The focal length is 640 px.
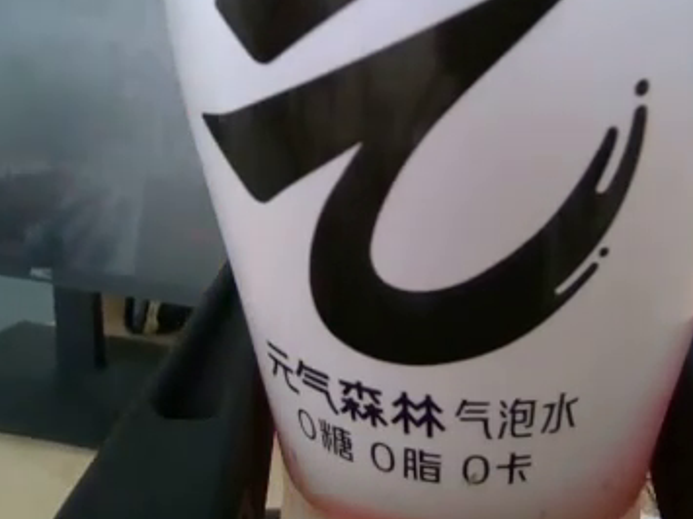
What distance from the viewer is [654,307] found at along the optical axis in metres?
0.07

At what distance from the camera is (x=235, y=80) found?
0.194ft

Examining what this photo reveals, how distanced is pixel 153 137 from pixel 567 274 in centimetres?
51.3

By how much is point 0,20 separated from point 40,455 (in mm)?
359

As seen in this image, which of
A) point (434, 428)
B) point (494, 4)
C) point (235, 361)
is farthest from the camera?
point (235, 361)

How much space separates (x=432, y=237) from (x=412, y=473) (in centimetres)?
3.1

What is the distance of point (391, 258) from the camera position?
0.06 m

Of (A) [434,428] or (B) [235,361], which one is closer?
(A) [434,428]

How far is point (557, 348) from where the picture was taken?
6.5 cm

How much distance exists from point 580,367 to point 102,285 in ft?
1.71

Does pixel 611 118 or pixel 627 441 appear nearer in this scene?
pixel 611 118

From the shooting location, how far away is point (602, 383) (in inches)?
2.71

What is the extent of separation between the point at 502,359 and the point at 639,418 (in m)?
0.03

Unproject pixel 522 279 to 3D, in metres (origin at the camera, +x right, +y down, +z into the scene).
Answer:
(0.017, 0.002, 0.060)

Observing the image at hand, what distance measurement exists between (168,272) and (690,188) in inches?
19.59

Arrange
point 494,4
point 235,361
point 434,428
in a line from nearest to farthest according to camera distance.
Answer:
point 494,4, point 434,428, point 235,361

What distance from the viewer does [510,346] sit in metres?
0.06

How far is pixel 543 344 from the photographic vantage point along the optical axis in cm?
6.4

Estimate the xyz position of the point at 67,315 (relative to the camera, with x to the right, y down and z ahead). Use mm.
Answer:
(-242, 49, 589)

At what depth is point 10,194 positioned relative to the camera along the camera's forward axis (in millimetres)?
561

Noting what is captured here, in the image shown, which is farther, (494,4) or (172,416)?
(172,416)

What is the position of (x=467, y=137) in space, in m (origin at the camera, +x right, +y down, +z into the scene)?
(0.011, -0.010, 0.054)

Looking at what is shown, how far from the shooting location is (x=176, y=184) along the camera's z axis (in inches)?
20.68
